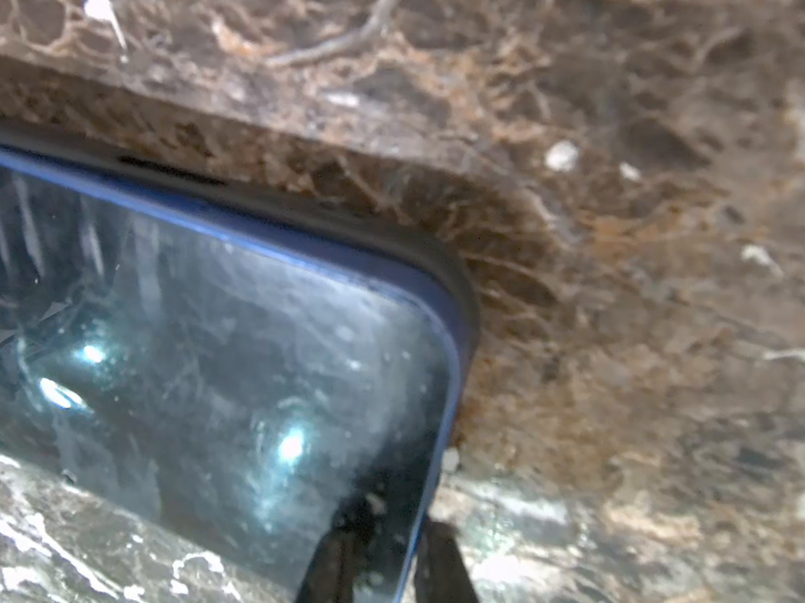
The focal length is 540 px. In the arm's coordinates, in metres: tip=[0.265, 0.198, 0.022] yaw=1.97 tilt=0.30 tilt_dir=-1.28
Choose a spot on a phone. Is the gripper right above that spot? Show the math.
Phone: pixel (146, 354)
Where the gripper would land: (381, 549)
Gap right in the picture ≈ -0.041 m
Gap up in the picture ≈ 0.030 m
Picture right, in the arm's axes = (cos(yaw), sin(yaw)) = (cos(1.97), sin(1.97)) = (-0.389, 0.921)
Picture up, in the arm's axes = (-sin(yaw), cos(yaw)) = (-0.921, -0.389)
Move = gap right × picture right + gap up × picture up = -0.041 × (-0.389, 0.921) + 0.030 × (-0.921, -0.389) = (-0.012, -0.049) m
Target = tip + move = (0.265, 0.198) + (-0.012, -0.049) = (0.253, 0.149) m
Distance to move = √((-0.012)² + (-0.049)²) = 0.050 m
Lined up (within 0.02 m)? 0.050 ≥ 0.02, so no
